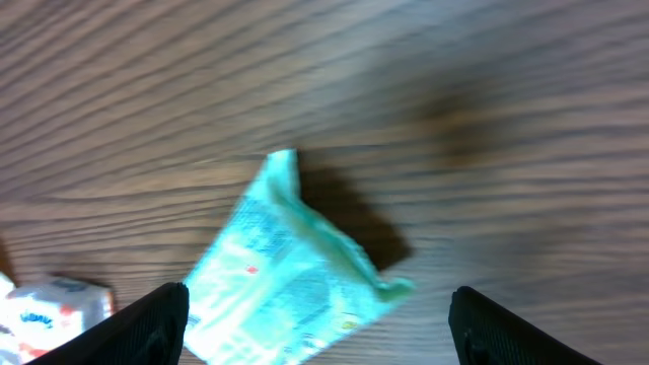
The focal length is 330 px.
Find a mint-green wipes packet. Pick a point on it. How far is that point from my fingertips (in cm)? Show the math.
Where the fingertips would meet: pixel (321, 301), depth ≈ 9.5 cm
Mint-green wipes packet: pixel (285, 284), depth ≈ 13.7 cm
Forward = object depth − fingertip depth = 13.7 − 9.5 = 4.2 cm
Right of the fingertips ≈ -1.5 cm
Down from the fingertips ≈ 0.8 cm
Distance = √(forward² + right² + down²) = √(4.2² + (-1.5)² + 0.8²) = 4.5 cm
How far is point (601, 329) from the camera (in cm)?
13.5
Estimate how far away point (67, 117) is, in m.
0.17
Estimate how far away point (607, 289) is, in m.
0.13
